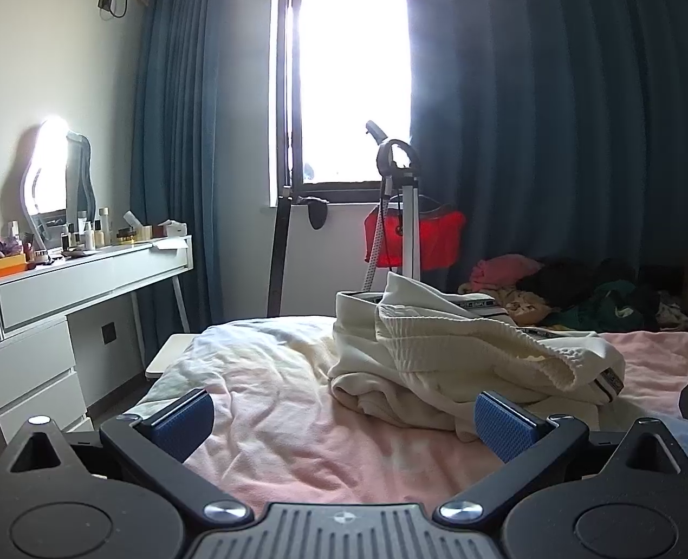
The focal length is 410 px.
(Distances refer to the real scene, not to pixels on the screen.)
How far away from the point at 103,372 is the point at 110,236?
0.66m

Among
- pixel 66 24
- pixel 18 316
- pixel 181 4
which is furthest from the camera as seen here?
pixel 181 4

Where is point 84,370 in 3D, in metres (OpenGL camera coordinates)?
(-1.200, -0.403, -1.560)

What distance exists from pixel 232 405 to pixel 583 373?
0.42 m

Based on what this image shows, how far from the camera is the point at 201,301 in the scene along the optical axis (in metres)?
1.95

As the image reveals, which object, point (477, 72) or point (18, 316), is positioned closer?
point (18, 316)

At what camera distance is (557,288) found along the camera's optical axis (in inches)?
52.80

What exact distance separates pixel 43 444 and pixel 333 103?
6.696 ft

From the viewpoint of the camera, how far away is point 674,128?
138.7 centimetres

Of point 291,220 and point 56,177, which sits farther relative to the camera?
point 291,220

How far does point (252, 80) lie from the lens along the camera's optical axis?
1.83 m

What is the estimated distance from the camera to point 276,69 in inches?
73.22

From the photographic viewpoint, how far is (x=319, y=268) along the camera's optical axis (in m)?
1.93

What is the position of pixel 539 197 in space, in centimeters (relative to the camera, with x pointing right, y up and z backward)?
(86.4, 37.2, -163.0)

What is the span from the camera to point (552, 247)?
64.60 inches

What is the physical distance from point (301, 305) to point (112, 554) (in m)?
1.94

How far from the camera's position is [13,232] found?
1.11 m

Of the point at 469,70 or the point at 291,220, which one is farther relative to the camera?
the point at 291,220

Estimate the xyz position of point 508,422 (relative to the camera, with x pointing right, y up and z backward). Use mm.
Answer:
(48, -41, -105)

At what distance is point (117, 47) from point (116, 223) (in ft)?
3.13

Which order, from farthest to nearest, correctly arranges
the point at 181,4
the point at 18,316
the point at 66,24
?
the point at 181,4, the point at 66,24, the point at 18,316

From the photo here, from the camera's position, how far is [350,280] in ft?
6.24

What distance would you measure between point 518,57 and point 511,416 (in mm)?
1887
